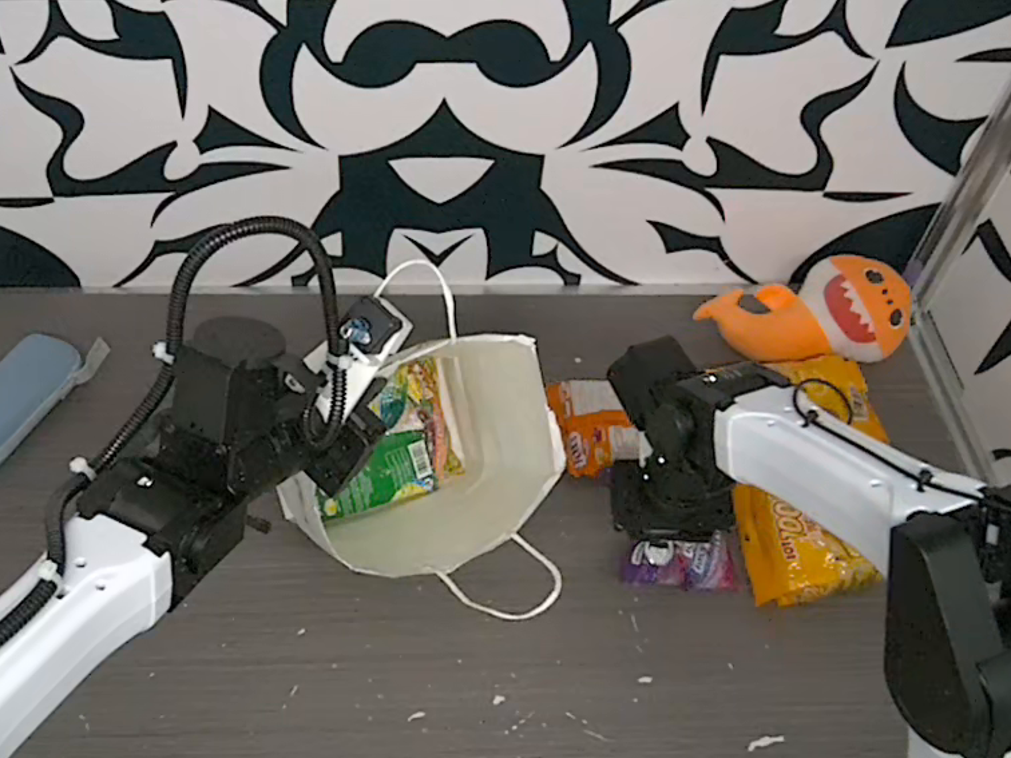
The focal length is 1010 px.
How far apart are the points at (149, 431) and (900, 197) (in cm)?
95.8
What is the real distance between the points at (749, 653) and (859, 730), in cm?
11.0
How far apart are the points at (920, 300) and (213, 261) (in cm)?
102.7
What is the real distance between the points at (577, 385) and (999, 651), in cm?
62.6
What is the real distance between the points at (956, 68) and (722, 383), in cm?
57.9
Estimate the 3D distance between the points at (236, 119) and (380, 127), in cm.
15.8
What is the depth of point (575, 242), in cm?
123.4
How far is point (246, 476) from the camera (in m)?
0.648
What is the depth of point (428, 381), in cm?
105.6
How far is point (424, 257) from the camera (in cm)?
124.0
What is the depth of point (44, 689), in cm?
50.5
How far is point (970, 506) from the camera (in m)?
0.544
